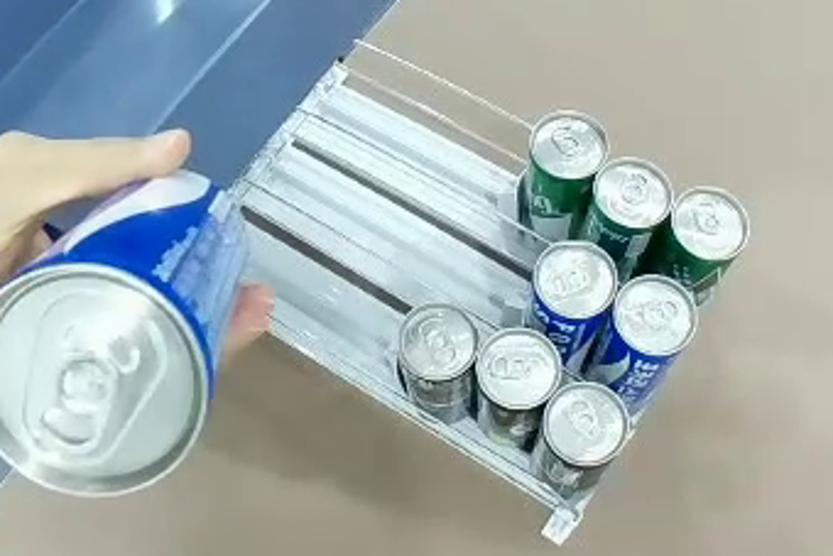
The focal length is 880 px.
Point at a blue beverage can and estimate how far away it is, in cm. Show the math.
Pixel: (652, 314)
Endpoints: (614, 320), (673, 360)
Size in pixels = √((673 − 614)² + (360 − 320)²) = 71 px
True size ≈ 4.3 cm
Depth = focal length × true size ÷ size in pixels = 880 × 4.3 ÷ 71 = 53.3 cm
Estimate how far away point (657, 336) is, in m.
0.500
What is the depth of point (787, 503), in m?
0.592
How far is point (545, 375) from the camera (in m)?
0.518
